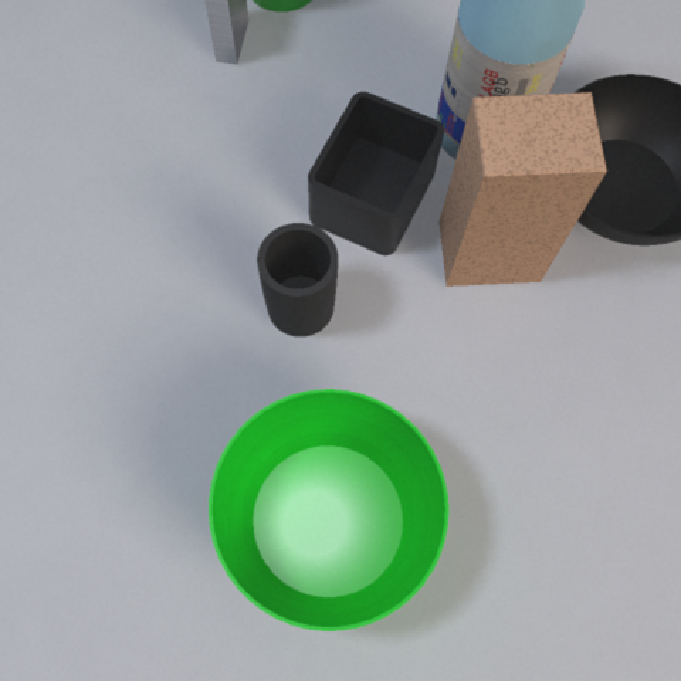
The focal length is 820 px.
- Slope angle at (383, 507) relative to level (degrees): 0 deg
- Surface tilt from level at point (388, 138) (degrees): 90 deg
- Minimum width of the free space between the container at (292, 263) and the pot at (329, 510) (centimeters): 4.7 cm
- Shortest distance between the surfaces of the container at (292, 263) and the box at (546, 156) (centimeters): 6.5 cm
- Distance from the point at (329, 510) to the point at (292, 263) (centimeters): 13.8 cm
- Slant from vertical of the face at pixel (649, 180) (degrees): 90 deg
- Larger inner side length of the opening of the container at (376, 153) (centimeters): 6.3 cm
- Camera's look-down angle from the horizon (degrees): 69 deg
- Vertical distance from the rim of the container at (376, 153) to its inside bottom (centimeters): 4.2 cm
